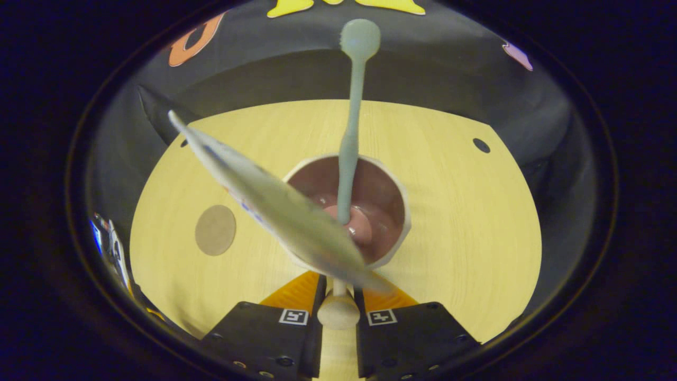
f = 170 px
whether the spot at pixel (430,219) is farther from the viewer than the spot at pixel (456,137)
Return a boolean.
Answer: false
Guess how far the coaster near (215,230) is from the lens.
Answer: 20.6 centimeters
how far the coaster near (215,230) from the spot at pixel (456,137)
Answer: 51.2 centimeters
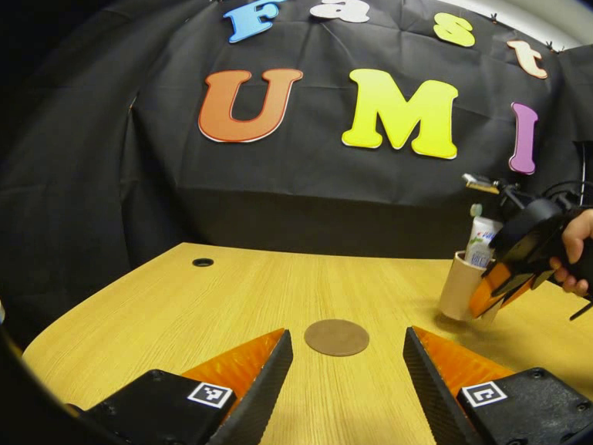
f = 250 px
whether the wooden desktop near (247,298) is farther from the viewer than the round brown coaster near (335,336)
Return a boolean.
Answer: true
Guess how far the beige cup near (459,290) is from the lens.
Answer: 28.1 centimeters
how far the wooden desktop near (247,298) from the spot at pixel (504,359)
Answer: 42.3 centimeters
